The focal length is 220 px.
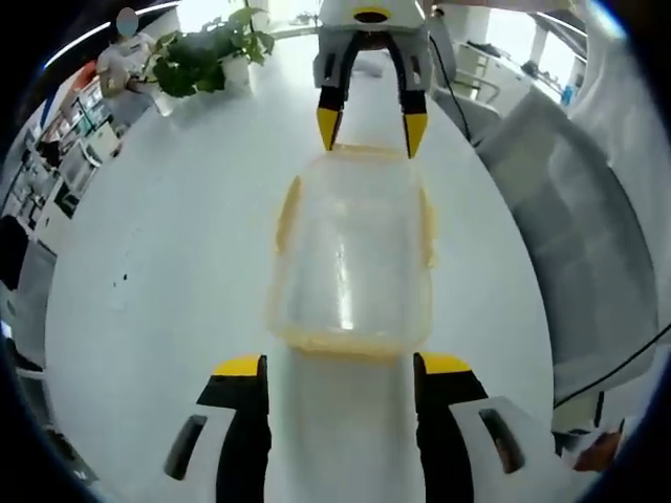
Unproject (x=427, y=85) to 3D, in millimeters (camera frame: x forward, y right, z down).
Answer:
(140, 73, -143)

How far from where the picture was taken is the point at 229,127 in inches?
14.40

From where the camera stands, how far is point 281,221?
250mm

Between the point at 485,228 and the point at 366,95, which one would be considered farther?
the point at 366,95

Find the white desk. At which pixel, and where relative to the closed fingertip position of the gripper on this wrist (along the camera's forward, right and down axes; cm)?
(157, 293), offset (8.6, -23.2, 0.2)

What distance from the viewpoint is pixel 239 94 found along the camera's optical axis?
0.454 meters

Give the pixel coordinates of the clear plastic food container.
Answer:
[352, 252]

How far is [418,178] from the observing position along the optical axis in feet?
0.921

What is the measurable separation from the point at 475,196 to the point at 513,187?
0.335 ft

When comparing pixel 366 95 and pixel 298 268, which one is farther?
pixel 366 95

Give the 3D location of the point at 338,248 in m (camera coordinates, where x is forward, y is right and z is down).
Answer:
(0.233, -0.003, -0.004)

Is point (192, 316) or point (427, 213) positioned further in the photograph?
point (427, 213)

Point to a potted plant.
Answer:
[204,58]

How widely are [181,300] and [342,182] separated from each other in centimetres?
24.7

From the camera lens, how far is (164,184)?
301 millimetres

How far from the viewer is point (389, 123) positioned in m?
0.348

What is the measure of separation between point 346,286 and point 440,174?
0.704 ft

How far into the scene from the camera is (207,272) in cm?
22.3

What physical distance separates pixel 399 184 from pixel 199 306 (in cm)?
28.4

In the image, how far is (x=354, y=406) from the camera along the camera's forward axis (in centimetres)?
16.4
